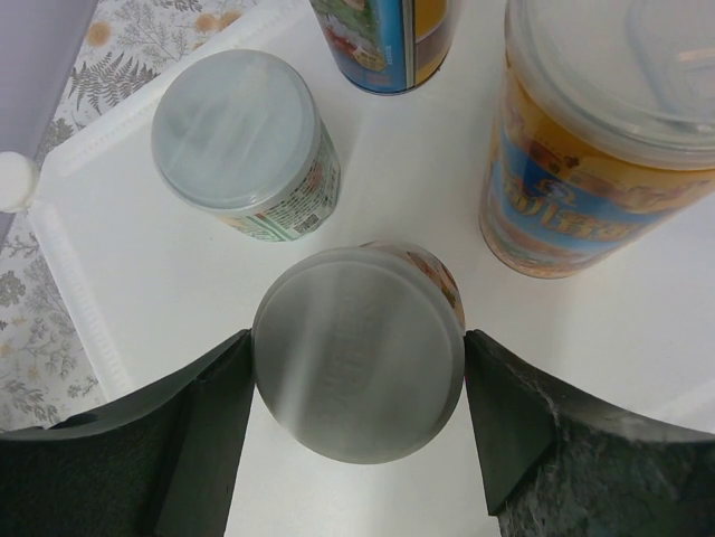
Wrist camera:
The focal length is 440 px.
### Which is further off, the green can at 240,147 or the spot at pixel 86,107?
The spot at pixel 86,107, it's more distant.

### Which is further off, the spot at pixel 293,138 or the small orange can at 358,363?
The spot at pixel 293,138, it's more distant.

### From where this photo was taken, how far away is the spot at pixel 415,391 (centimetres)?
About 11.9 cm.

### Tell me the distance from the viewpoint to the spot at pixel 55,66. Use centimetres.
Roughly 65.7 cm from the viewpoint.

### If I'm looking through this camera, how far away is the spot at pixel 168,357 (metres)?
The depth is 0.229 m.

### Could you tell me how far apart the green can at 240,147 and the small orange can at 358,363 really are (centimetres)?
Just about 9.6 cm.

